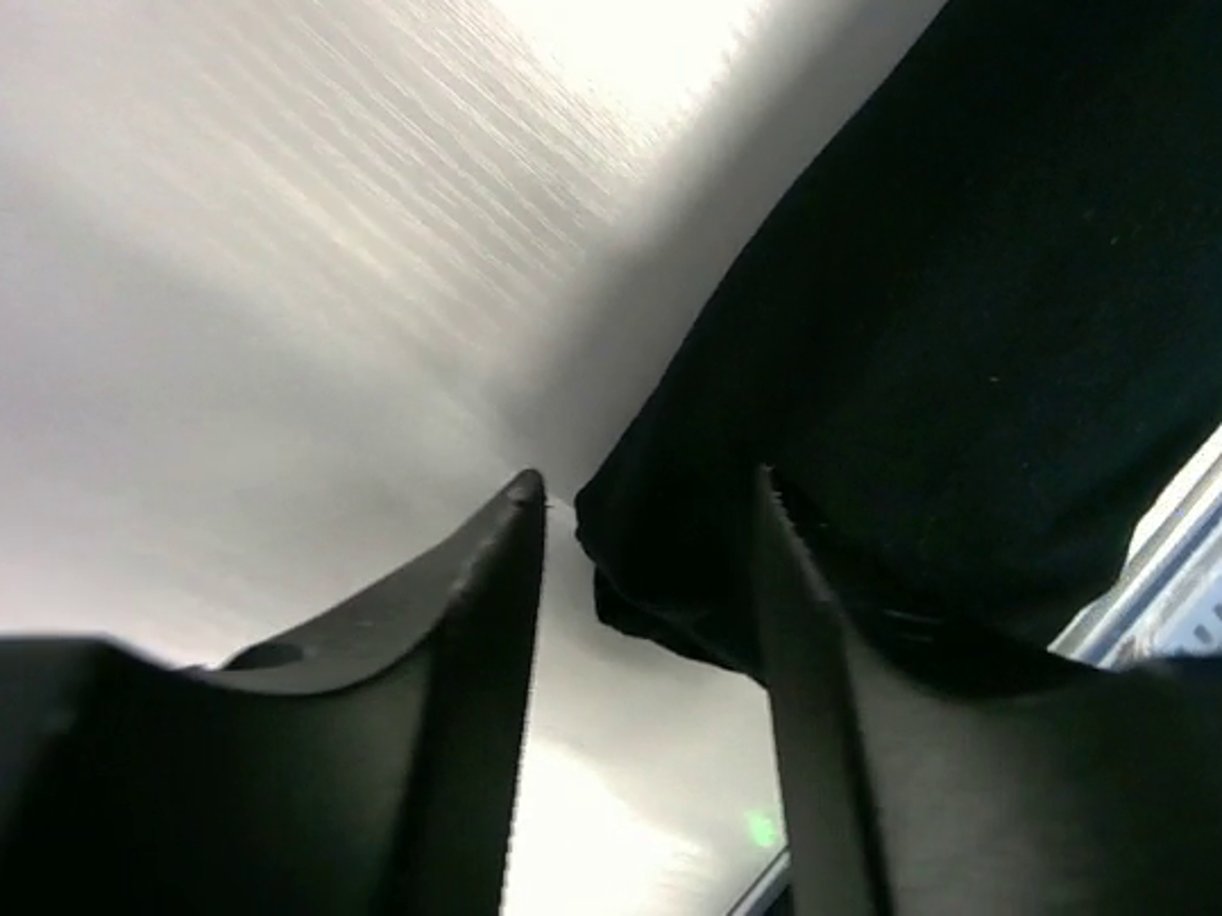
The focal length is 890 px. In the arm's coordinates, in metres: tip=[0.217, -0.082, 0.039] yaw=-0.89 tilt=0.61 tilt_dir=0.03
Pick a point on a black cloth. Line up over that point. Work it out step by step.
Black cloth: pixel (1039, 264)
Where the gripper would land: (626, 467)
Offset right in the image: about 0.071 m
Offset up in the image: about 0.034 m
Image right, in the arm's axes = (cos(yaw), sin(yaw)) = (cos(-0.89), sin(-0.89)) = (0.629, -0.777)
Image up, in the arm's axes = (-sin(yaw), cos(yaw)) = (0.777, 0.629)
Move = offset right * image right + offset up * image up = 0.071 * (0.629, -0.777) + 0.034 * (0.777, 0.629) = (0.071, -0.034) m
Target = tip + move = (0.217, -0.082) + (0.071, -0.034) = (0.288, -0.116) m
Length of the move = sqrt(0.071^2 + (-0.034)^2) = 0.079 m
Lined up to begin with (within 0.02 m)? 0.079 >= 0.02, so no
